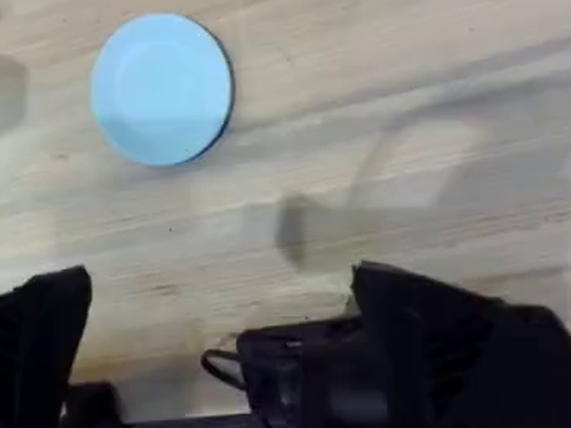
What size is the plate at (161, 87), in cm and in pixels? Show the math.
True span ≈ 11.5 cm
Opposite edges: (162, 13), (162, 166)
Apparent span = 166 - 13 = 153 px
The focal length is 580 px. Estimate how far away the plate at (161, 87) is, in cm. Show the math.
Depth = focal length · true span / apparent span = 580 · 11.5 / 153 = 43.6 cm
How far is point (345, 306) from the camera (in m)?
0.435
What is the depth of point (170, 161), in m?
0.448
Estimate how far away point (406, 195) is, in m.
0.413
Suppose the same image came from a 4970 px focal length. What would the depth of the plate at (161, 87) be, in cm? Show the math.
Depth = focal length · true span / apparent span = 4970 · 11.5 / 153 = 373.6 cm
